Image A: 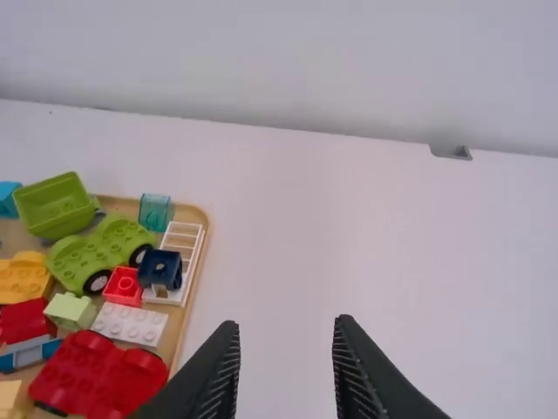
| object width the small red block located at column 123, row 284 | 0.033 m |
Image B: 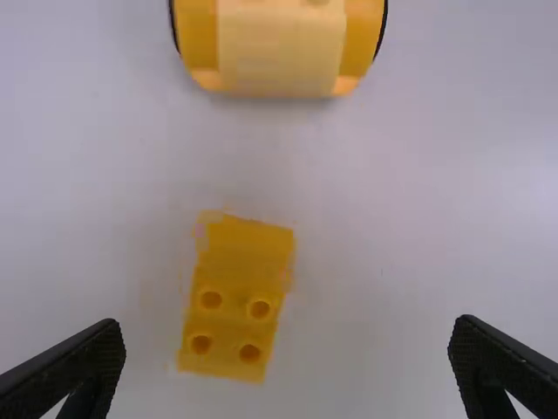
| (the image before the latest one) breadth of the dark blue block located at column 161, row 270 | 0.038 m |
